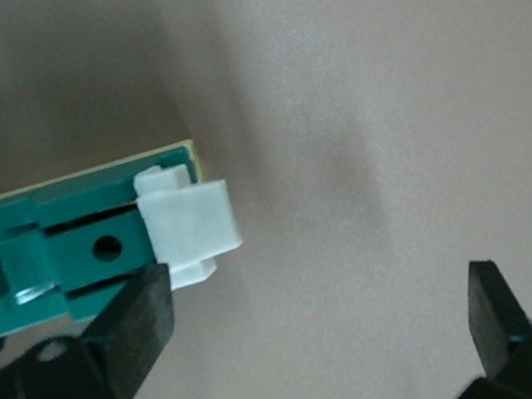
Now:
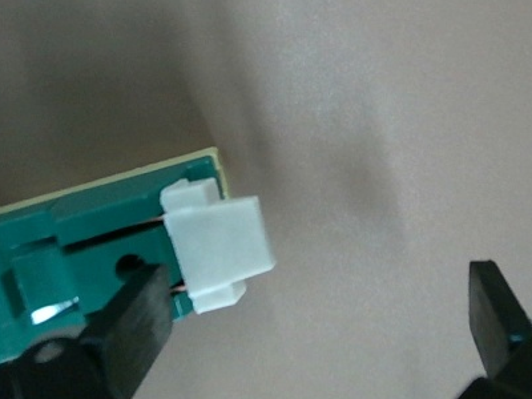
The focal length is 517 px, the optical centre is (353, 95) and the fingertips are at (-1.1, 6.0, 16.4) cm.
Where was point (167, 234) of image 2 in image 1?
[140, 216]
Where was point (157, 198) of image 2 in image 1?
[131, 183]
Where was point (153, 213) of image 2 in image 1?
[127, 197]
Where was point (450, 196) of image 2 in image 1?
[418, 184]
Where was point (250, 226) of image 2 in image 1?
[217, 207]
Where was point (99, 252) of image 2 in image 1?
[77, 234]
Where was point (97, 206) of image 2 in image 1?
[75, 192]
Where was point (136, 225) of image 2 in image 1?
[112, 209]
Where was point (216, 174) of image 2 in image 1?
[189, 163]
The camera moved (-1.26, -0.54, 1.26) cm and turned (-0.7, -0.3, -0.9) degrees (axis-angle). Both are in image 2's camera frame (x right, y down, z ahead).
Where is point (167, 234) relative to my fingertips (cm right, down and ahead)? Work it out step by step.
Match in image 1: (140, 216)
Lens distortion: small
Without the rotation = (140, 216) rotated by (0.7, 0.3, 0.9) degrees = (142, 206)
Shift in y = 206 − 234 = -28 px
Pixels from centre = 206 − 95 = 111 px
Depth = (focal length × move down − pixels from centre × move ahead) / shift = (517 × (-0.54) − 111 × 1.26) / (-28) = (-279.18 − 139.86) / (-28) = -419.04 / (-28) = 15.0 cm
Right of the camera = (x − centre x) × depth / focal length = (167 − 353) × 15.0 / 517 = -5.4 cm
Down from the camera = (y − centre y) × depth / focal length = (234 − 95) × 15.0 / 517 = 4.0 cm
From the fingertips = (right, down, depth) − fingertips = (-5.4, 4.0, 15.0) − (-1.1, 6.0, 16.4) = (-4.3, -2.0, -1.4) cm
Would the fingertips close on that exact spot? no
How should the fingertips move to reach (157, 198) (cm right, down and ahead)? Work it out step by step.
Match in image 1: (131, 183)
Lens distortion: small
Without the rotation = (131, 183) rotated by (0.7, 0.3, 0.9) degrees = (133, 173)
Shift in y = 173 − 198 = -25 px
Pixels from centre = 173 − 95 = 78 px
Depth = (focal length × move down − pixels from centre × move ahead) / shift = (517 × (-0.54) − 78 × 1.26) / (-25) = (-279.18 − 98.28) / (-25) = -377.46 / (-25) = 15.1 cm
Right of the camera = (x − centre x) × depth / focal length = (157 − 353) × 15.1 / 517 = -5.7 cm
Down from the camera = (y − centre y) × depth / focal length = (198 − 95) × 15.1 / 517 = 3.0 cm
From the fingertips = (right, down, depth) − fingertips = (-5.7, 3.0, 15.1) − (-1.1, 6.0, 16.4) = (-4.6, -3.0, -1.3) cm
Would the fingertips close on that exact spot? no
